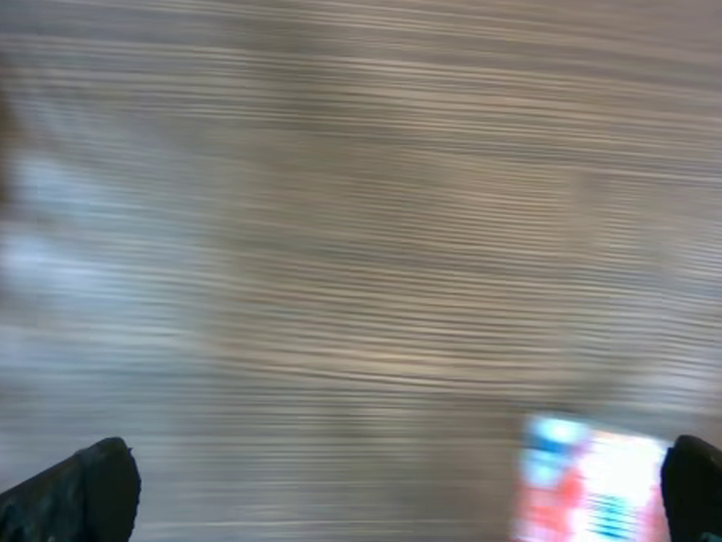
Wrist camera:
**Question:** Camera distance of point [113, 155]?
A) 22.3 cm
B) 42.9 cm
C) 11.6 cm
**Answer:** A

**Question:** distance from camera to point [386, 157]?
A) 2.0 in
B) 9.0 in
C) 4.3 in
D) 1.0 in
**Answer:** B

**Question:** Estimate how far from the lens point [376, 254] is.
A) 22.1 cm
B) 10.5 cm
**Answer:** A

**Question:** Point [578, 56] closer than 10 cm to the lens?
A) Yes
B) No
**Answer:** B

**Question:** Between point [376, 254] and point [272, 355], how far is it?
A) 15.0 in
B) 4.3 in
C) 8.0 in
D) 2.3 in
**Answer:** D

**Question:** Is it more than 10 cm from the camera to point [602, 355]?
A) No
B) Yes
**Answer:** B

